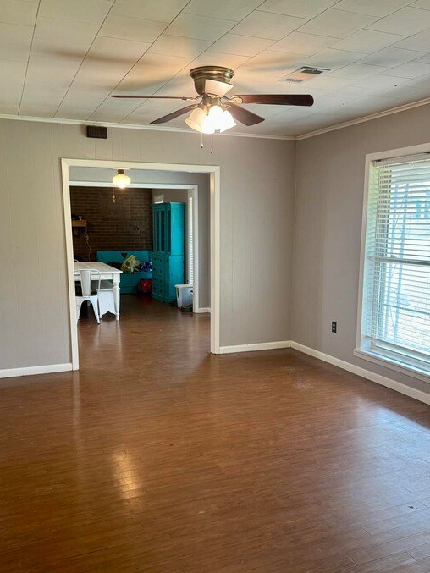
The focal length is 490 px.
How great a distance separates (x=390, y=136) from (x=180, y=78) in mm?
2039

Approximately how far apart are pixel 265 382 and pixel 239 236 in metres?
1.79

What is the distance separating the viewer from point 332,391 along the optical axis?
447 centimetres

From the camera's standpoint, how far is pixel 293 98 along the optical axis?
305cm

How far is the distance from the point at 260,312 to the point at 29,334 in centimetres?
263

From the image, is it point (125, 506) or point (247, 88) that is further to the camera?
point (247, 88)

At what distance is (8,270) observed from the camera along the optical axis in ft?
15.6

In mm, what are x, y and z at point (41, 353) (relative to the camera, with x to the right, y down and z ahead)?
(-1777, 686, 4970)

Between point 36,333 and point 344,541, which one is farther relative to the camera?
point 36,333

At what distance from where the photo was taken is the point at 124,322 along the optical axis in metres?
7.65

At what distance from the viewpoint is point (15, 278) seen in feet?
15.7

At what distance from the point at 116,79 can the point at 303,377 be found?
315 centimetres

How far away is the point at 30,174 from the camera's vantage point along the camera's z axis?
15.7ft

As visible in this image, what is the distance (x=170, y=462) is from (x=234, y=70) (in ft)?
8.54

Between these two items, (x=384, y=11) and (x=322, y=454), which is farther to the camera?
(x=322, y=454)

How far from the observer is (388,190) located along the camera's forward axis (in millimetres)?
4577

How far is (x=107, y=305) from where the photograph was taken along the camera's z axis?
26.1ft

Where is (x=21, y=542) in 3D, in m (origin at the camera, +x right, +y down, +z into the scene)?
(-0.93, 1.23, 2.30)

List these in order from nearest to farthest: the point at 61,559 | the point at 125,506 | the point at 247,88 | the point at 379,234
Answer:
the point at 61,559 → the point at 125,506 → the point at 247,88 → the point at 379,234

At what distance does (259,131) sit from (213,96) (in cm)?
227

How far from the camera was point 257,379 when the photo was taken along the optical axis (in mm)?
4823

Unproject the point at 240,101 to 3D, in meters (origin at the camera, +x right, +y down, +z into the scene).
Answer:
(0.16, -1.18, 3.21)

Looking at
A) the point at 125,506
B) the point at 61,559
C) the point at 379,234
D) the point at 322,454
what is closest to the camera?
the point at 61,559
